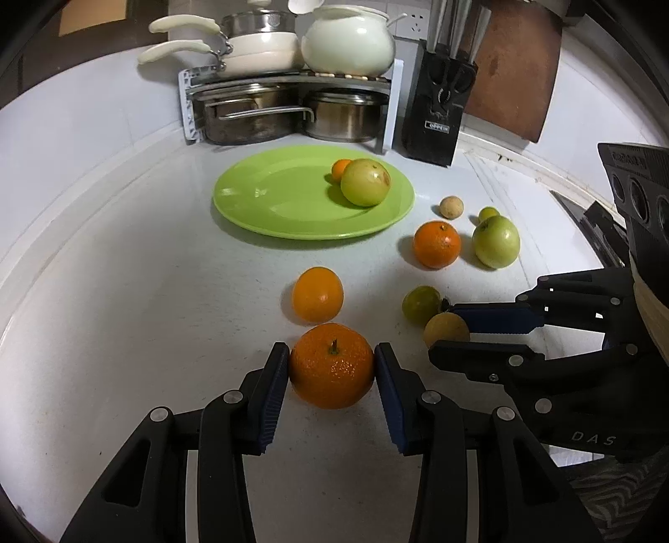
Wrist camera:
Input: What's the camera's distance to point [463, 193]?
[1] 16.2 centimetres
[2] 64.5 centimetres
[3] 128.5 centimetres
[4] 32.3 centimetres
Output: 4
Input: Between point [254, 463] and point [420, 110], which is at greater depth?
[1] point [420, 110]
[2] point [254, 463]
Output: 1
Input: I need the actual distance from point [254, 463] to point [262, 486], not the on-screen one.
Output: 1.4 centimetres
